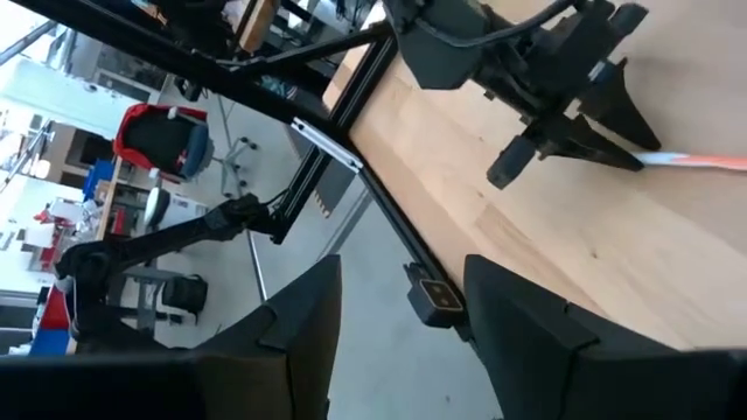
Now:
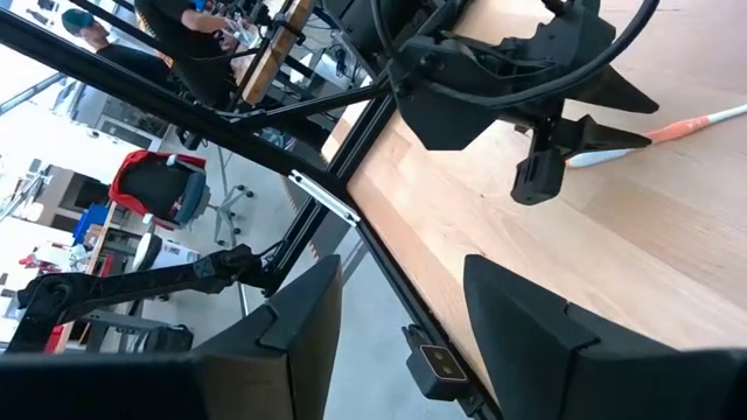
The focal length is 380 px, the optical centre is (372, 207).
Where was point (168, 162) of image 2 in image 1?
[169, 116]
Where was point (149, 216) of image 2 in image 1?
[156, 170]
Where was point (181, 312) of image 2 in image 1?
[195, 262]
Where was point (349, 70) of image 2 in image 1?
[349, 12]
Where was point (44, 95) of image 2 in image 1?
[36, 47]
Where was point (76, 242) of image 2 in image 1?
[86, 197]
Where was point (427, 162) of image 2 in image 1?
[428, 107]
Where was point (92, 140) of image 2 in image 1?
[90, 94]
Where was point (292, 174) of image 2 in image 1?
[294, 122]
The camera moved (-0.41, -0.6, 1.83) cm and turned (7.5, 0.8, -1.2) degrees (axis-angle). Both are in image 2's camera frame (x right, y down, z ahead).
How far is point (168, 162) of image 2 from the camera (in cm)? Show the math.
Match in image 1: (169, 116)
Lens distortion: small
Without the rotation = (169, 116) rotated by (-7.5, -0.8, 1.2) degrees = (168, 163)
Disparity in y = 163 − 162 = 1 px, too small to triangulate
Estimated depth ≈ 350.3 cm
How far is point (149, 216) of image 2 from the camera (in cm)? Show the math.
Match in image 1: (156, 170)
Lens distortion: small
Without the rotation = (156, 170) rotated by (-7.5, -0.8, 1.2) degrees = (150, 215)
Disparity in x = 150 − 149 = 1 px, too small to triangulate
Estimated depth ≈ 347.3 cm
